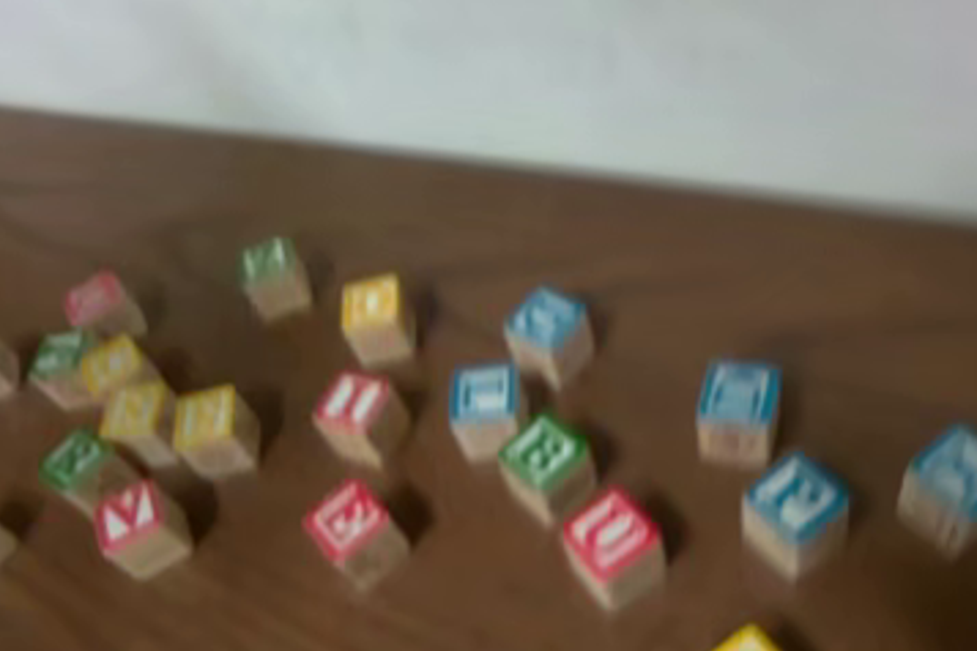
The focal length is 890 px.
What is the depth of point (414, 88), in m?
0.534
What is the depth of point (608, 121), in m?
0.496
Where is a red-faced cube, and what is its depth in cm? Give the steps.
Pixel: (354, 529)
Edges: (329, 499), (385, 573)
Apparent size = sqrt((385 - 329)**2 + (573 - 499)**2) = 93 px
Physical size ~ 4.0 cm
Distance from the camera = focal length * physical size / apparent size = 890 * 4.0 / 93 = 38.3 cm
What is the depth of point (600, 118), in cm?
49.7
